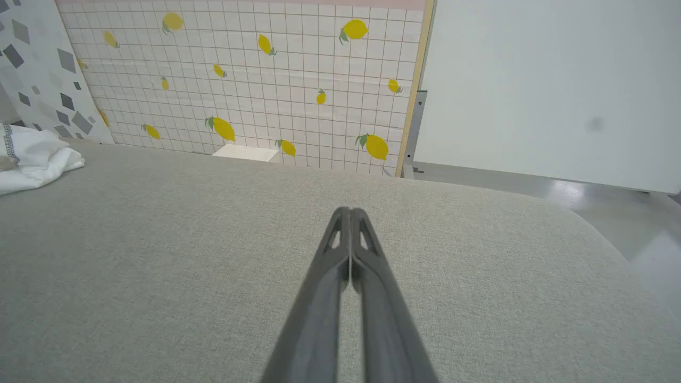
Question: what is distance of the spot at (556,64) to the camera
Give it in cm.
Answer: 82.7 centimeters

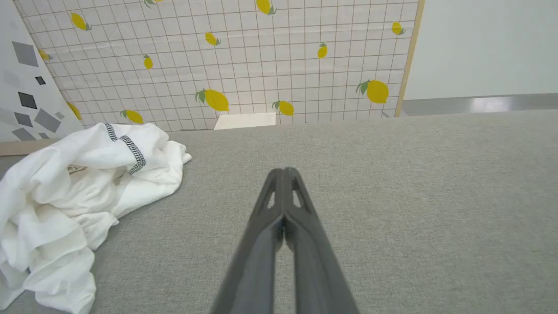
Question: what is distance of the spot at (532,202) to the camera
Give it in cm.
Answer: 26.0 centimeters

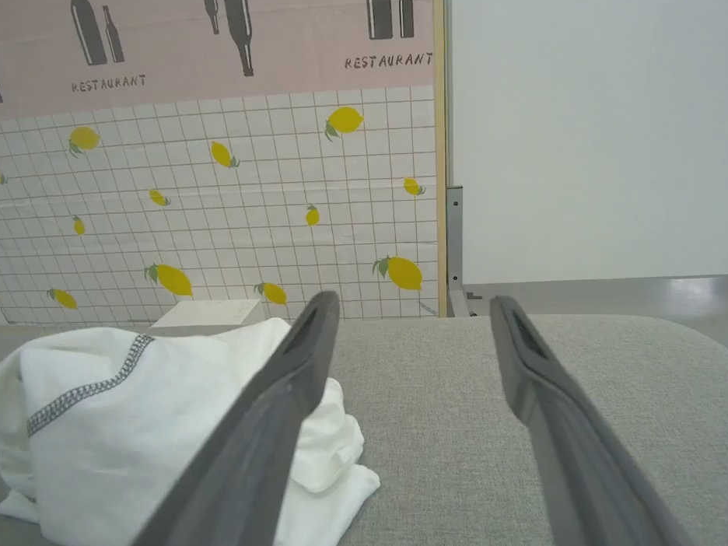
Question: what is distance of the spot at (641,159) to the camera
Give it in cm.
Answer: 88.1 centimeters

